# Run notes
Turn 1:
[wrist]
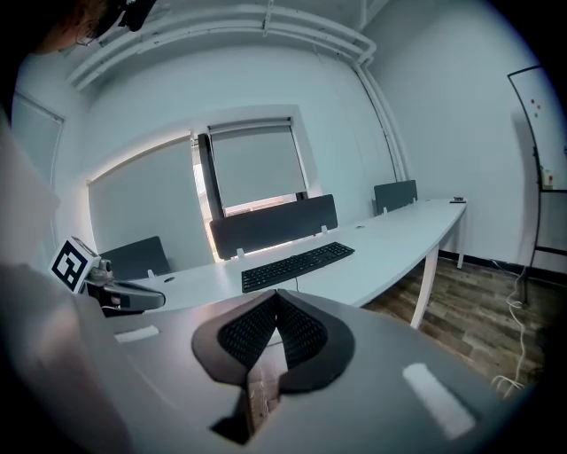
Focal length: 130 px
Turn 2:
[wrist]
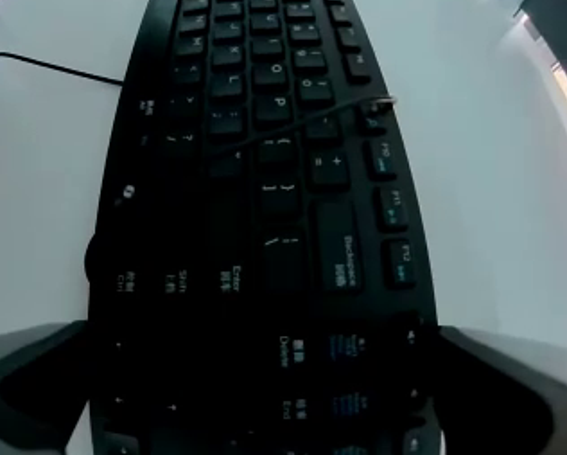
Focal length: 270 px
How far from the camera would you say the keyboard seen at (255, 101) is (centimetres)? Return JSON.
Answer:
{"value_cm": 11.2}
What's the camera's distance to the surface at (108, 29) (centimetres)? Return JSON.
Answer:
{"value_cm": 13.7}
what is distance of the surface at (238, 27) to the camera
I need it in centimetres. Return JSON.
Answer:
{"value_cm": 11.7}
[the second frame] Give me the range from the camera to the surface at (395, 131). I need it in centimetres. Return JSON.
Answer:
{"value_cm": 11.5}
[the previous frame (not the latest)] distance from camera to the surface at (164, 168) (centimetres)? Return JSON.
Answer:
{"value_cm": 74.5}
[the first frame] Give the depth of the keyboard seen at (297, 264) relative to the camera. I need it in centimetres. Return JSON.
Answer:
{"value_cm": 47.9}
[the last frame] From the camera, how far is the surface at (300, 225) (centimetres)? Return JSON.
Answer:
{"value_cm": 10.6}
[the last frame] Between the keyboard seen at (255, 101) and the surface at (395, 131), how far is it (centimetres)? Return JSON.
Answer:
{"value_cm": 6.5}
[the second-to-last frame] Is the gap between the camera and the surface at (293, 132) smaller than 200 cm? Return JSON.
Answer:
{"value": true}
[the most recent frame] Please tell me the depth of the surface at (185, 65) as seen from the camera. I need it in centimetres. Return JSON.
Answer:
{"value_cm": 11.3}
